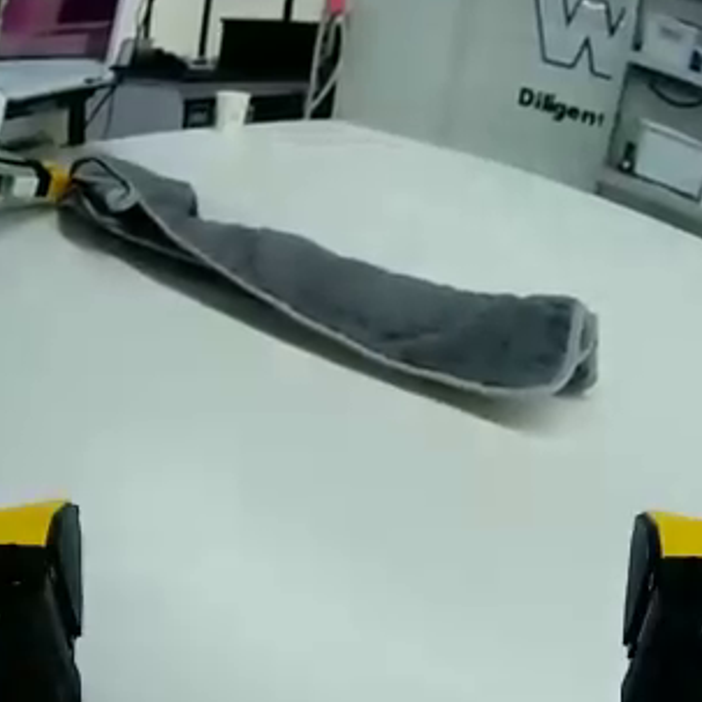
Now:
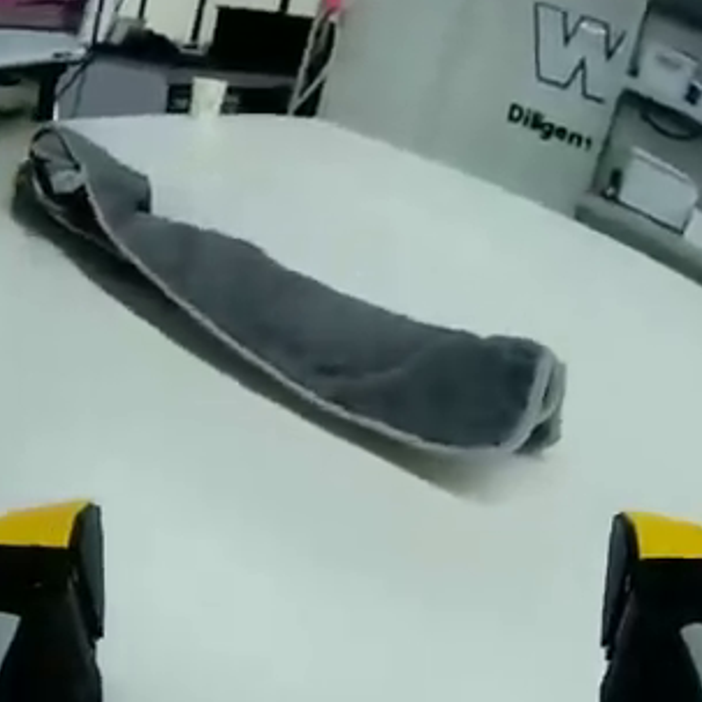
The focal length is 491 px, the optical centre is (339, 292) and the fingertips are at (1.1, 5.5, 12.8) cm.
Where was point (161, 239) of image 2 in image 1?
[223, 240]
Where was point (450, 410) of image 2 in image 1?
[501, 358]
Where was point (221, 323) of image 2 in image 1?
[295, 306]
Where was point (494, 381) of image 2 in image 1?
[537, 331]
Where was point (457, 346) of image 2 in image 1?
[501, 306]
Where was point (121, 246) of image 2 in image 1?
[195, 251]
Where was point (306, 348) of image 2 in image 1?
[370, 319]
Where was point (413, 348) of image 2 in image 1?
[462, 311]
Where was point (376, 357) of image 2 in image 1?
[431, 322]
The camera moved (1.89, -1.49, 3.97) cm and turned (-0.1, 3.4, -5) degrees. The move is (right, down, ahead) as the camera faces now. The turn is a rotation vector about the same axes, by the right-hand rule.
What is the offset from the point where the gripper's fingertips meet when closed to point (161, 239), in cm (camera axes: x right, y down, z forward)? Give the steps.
Match in image 1: (223, 240)
Lens distortion: too large to triangulate
Depth ≈ 33.4 cm
Right of the camera ≈ -12.8 cm
Down from the camera ≈ -3.7 cm
Offset = (right, down, depth) - fingertips = (-12.8, -3.7, 33.4) - (1.1, 5.5, 12.8) = (-13.9, -9.2, 20.6) cm
Between the fingers? no
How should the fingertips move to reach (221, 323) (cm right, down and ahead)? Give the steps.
Match in image 1: (295, 306)
Lens distortion: small
Without the rotation = (295, 306) rotated by (0.1, -3.4, 5) degrees = (264, 300)
Shift in x = 264 - 221 = 43 px
Pixels from centre = 264 - 339 = -75 px
Depth = (focal length * move right - pixels from centre * move ahead) / shift = (491 * 1.89 - (-75) * 3.97) / 43 = (927.99 - (-297.75)) / 43 = 1225.74 / 43 = 28.5 cm
Right of the camera ≈ -7.0 cm
Down from the camera ≈ 1.9 cm
Offset = (right, down, depth) - fingertips = (-7.0, 1.9, 28.5) - (1.1, 5.5, 12.8) = (-8.1, -3.6, 15.7) cm
Between the fingers? no
